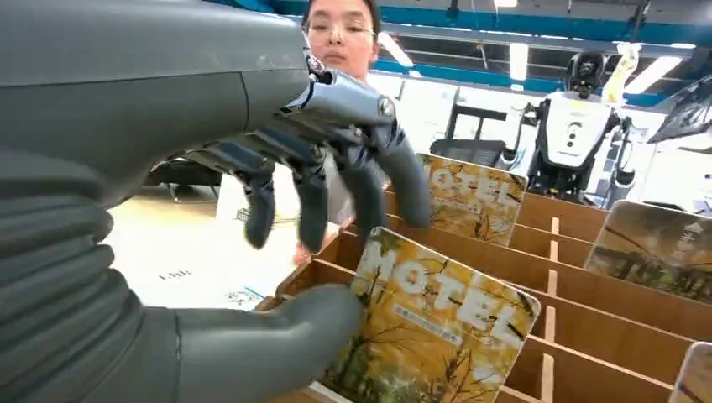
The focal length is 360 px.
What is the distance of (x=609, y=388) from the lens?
10.8 cm

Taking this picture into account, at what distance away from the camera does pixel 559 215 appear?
0.19 meters

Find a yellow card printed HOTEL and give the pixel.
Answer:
(437, 323)

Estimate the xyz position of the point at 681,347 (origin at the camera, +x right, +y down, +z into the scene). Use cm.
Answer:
(10.7, 4.8, 11.9)

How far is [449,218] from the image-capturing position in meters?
0.18

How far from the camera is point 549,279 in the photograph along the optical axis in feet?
0.49

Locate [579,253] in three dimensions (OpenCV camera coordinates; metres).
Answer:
(0.100, 0.023, 0.164)

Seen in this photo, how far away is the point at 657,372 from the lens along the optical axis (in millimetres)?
123

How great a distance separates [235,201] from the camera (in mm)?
503

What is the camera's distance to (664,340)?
0.399 ft

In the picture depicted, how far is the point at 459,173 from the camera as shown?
0.17 metres
